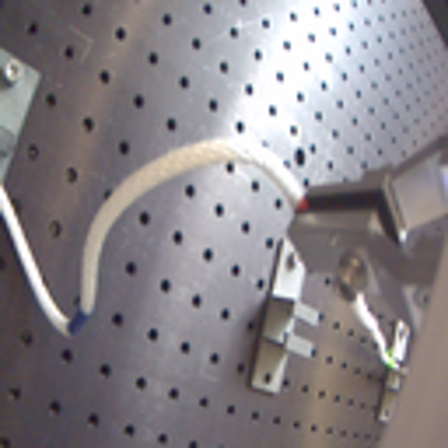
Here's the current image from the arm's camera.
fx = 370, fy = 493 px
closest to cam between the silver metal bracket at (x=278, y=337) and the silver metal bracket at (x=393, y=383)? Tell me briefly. That would be the silver metal bracket at (x=278, y=337).
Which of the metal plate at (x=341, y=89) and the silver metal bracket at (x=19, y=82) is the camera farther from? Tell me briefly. The metal plate is the more distant one.
